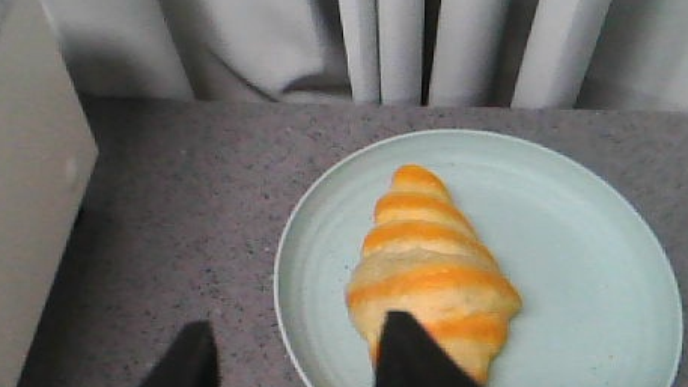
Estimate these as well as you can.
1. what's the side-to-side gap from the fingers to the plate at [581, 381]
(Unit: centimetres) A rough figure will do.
right: 14 centimetres
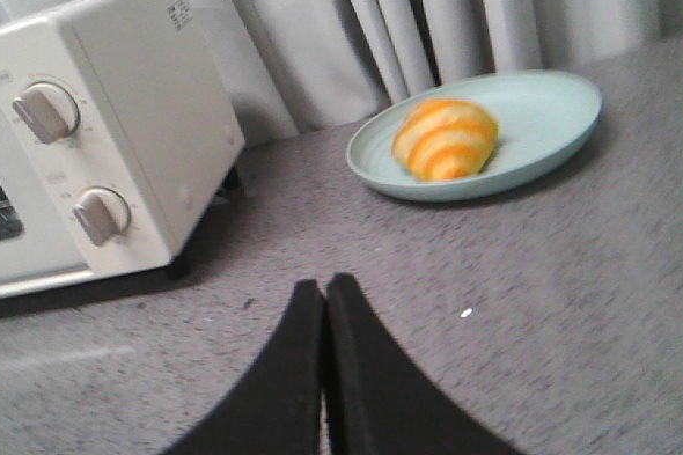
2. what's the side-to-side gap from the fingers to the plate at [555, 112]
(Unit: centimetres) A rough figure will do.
right: 19 centimetres
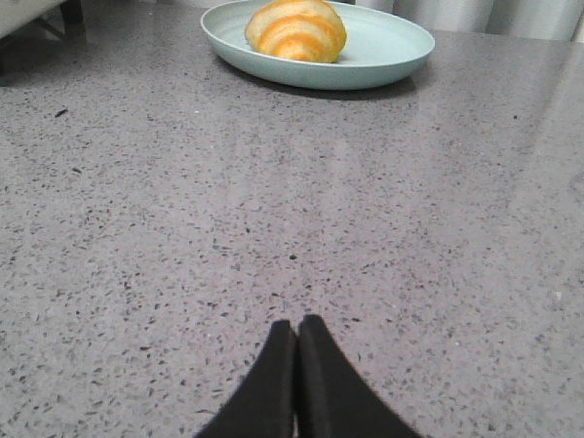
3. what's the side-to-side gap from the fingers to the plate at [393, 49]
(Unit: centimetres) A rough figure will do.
right: 9 centimetres
